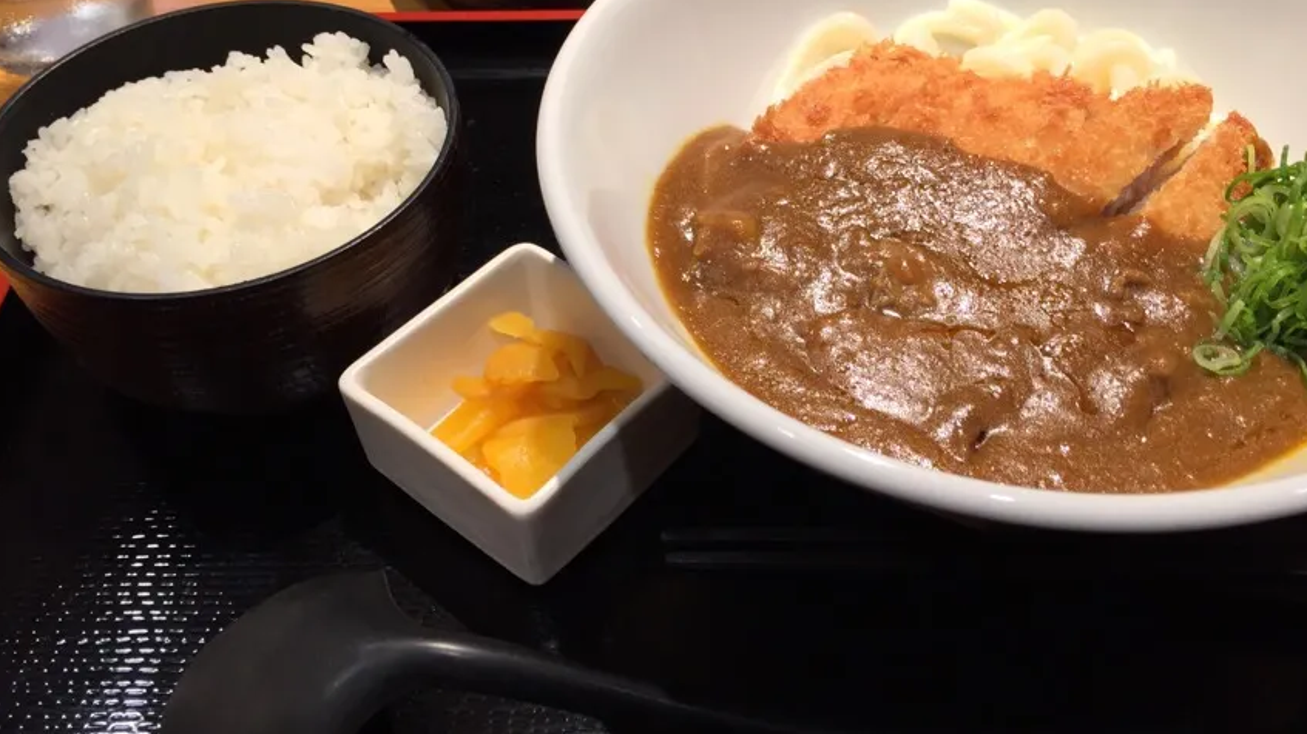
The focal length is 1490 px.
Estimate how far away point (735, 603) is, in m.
0.343
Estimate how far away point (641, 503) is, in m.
0.363
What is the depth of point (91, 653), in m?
0.336
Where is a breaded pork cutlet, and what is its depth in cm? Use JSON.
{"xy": [1003, 116], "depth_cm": 39.2}
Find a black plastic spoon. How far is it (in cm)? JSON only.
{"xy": [383, 656], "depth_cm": 30.7}
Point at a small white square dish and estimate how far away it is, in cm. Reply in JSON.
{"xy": [462, 349], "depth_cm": 38.1}
